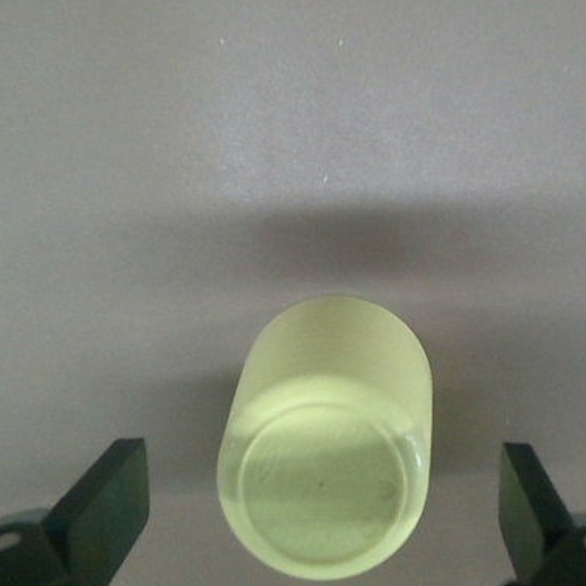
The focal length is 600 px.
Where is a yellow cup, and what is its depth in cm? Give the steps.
Location: (326, 445)
Edges: (230, 412), (428, 464)
Size in pixels = sqrt((428 - 230)^2 + (464 - 412)^2) = 205 px
Real size: about 5.6 cm
Distance = focal length * real size / size in pixels = 600 * 5.6 / 205 = 16.4 cm
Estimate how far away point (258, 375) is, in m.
0.176
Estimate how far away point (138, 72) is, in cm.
23.1
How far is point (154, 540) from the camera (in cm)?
24.3
